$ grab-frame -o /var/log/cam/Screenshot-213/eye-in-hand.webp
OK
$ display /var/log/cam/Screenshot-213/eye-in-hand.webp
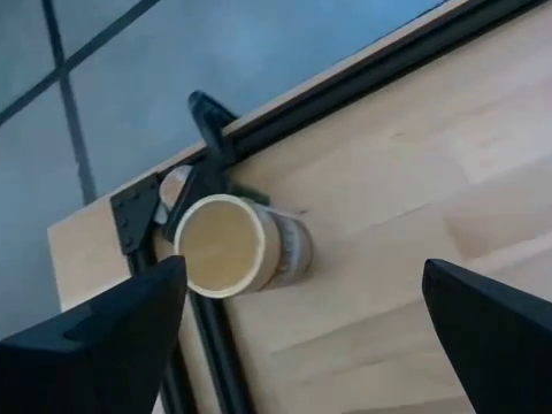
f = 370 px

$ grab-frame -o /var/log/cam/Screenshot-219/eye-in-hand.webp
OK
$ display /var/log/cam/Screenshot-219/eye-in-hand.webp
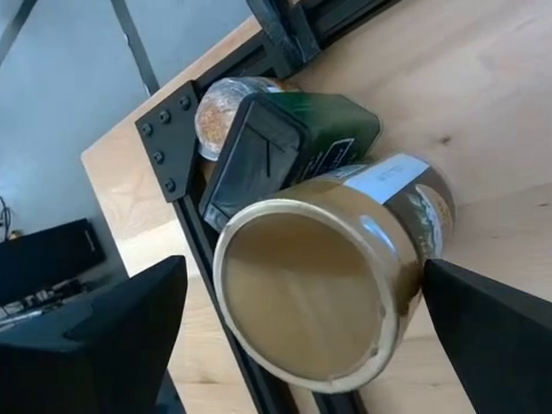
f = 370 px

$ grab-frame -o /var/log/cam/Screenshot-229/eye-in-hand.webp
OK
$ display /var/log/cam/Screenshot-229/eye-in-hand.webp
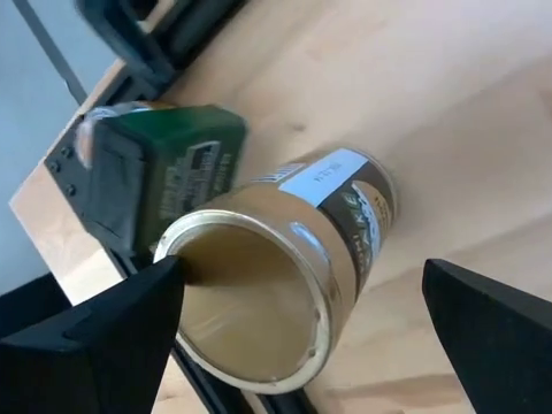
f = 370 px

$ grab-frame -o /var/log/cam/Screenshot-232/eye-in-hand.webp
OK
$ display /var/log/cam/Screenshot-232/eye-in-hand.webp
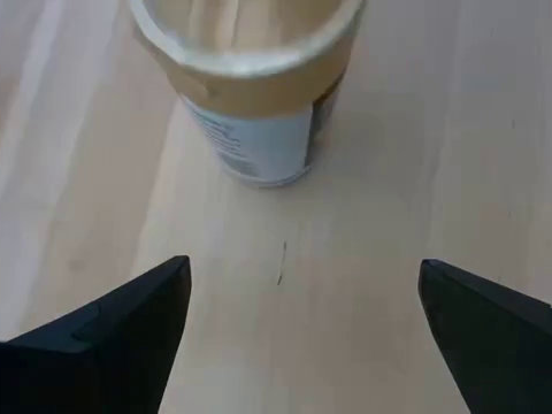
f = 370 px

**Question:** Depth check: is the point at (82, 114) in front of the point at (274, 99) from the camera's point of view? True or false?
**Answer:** False

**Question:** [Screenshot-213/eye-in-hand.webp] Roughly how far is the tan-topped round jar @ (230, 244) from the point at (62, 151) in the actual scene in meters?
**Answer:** 1.79m

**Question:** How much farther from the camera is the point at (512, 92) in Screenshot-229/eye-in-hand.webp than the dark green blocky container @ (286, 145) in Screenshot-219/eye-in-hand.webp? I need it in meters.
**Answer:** 0.03m

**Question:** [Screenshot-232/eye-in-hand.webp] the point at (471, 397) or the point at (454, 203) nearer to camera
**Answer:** The point at (471, 397)

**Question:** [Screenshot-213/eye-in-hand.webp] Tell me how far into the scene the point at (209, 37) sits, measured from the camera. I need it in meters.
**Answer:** 1.46m

